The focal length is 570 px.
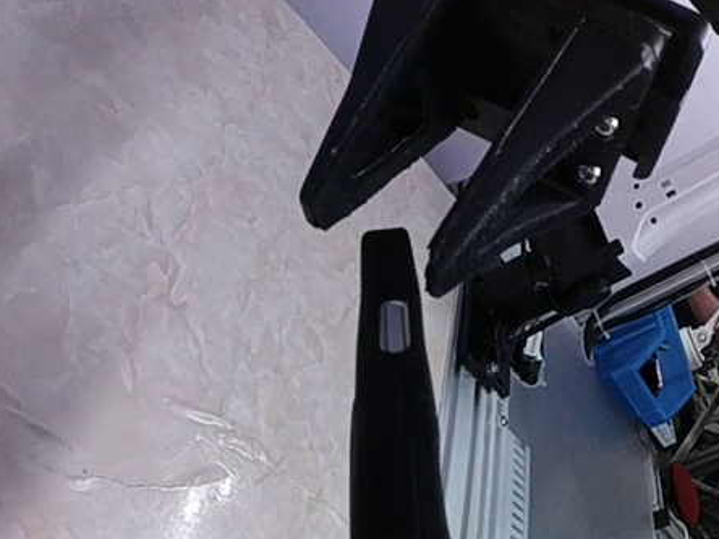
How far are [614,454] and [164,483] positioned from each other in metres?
0.645

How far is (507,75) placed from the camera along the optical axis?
6.53 inches

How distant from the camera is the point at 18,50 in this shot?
0.852 feet

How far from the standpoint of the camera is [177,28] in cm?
38.3

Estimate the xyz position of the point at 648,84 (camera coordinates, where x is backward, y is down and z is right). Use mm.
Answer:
(-129, -48, 74)

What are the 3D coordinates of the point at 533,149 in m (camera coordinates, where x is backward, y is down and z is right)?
(-0.125, -0.028, 0.040)

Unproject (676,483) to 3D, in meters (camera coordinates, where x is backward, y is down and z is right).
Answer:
(-2.491, 1.098, 1.624)

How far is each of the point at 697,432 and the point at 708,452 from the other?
0.646ft

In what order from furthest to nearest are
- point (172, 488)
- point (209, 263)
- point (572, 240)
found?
point (572, 240) → point (209, 263) → point (172, 488)

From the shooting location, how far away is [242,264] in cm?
32.9

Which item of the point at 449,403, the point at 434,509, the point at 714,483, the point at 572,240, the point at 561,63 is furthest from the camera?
the point at 714,483

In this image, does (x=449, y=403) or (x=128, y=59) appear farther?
(x=449, y=403)

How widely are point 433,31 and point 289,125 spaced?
0.995 ft

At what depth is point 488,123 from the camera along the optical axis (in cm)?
18.6

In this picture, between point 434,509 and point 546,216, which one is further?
point 546,216

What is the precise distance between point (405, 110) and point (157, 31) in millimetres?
285

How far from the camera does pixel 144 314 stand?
260 mm

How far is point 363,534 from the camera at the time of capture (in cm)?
6.1

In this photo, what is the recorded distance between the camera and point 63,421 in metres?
0.203

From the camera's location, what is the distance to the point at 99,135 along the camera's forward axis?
0.285m

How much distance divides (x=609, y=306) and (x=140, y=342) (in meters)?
0.704

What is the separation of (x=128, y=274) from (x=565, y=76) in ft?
0.710
